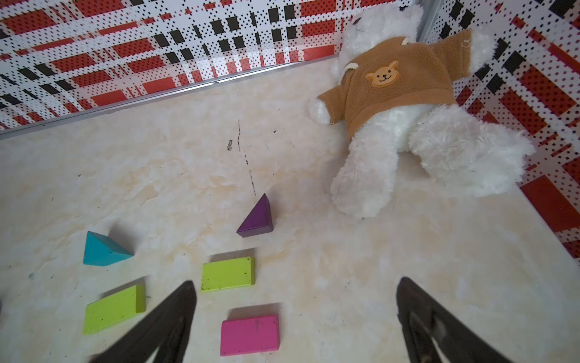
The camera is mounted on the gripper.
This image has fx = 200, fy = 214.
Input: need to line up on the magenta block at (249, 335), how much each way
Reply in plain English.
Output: Aligning the claw with the magenta block at (249, 335) in the gripper's frame takes 0.044 m to the left and 0.142 m down.
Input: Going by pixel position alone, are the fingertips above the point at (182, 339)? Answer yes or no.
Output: Yes.
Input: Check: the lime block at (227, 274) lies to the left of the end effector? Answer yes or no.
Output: Yes
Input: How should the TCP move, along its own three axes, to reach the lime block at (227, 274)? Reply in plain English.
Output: In the tool frame, the offset from the fingertips to the lime block at (227, 274) is 0.076 m to the left, 0.114 m down and 0.104 m forward.
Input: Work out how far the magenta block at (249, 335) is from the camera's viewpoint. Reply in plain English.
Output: From the viewpoint of this photo, the magenta block at (249, 335) is 0.211 m away.
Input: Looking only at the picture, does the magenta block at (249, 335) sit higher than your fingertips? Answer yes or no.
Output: No.
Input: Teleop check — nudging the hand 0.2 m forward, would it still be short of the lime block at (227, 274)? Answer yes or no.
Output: No
